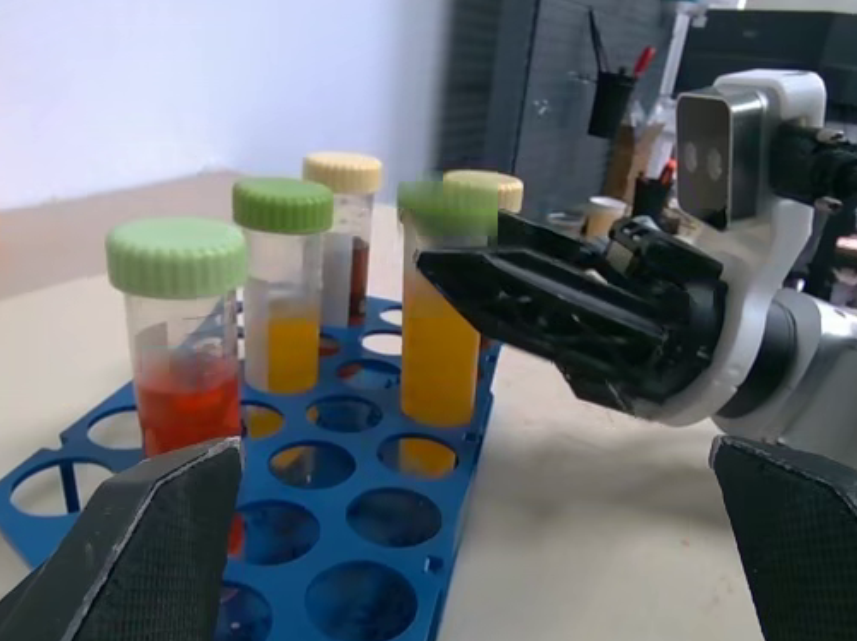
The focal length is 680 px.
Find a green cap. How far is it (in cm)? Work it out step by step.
Pixel: (173, 258)
Edges: (106, 258), (245, 258)
Size in the image = 245 - 106 = 139 px
Physical size ≈ 3.3 cm
Depth = focal length × physical size / size in the image = 680 × 3.3 / 139 = 16.1 cm
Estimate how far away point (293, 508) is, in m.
0.20
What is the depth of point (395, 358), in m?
0.29
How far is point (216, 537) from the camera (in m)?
0.09
